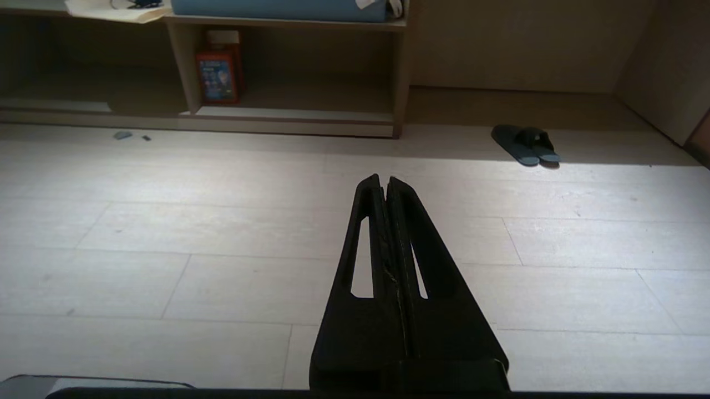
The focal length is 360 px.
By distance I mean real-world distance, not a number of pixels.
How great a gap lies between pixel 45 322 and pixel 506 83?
199.0 centimetres

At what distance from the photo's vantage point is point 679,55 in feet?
4.88

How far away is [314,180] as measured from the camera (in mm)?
1218

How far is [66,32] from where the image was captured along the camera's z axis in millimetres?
1654

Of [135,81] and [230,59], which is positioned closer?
[230,59]

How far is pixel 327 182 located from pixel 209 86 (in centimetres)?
66.1

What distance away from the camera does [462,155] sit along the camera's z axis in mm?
1379

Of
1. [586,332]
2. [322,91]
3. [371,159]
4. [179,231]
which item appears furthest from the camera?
[322,91]

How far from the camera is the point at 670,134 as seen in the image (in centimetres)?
151.6

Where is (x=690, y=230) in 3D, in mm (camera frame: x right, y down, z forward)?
(1039, 94, 1110)

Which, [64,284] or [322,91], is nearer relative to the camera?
[64,284]

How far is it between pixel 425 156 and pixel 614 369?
85.4 cm

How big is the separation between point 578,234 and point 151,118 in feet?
5.13

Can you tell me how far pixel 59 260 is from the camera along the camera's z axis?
91.2 cm

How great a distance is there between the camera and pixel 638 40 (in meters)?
1.68

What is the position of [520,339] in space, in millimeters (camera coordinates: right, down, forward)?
(367, 316, 804)

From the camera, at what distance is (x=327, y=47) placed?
66.92 inches

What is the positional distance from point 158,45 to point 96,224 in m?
1.06

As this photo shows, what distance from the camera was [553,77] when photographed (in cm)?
180.4

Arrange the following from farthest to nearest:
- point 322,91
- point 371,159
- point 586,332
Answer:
point 322,91
point 371,159
point 586,332

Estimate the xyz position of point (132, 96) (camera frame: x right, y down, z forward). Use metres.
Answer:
(-0.936, -0.431, 1.477)

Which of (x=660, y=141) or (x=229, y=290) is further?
(x=660, y=141)

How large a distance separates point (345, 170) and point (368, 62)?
74.7 centimetres
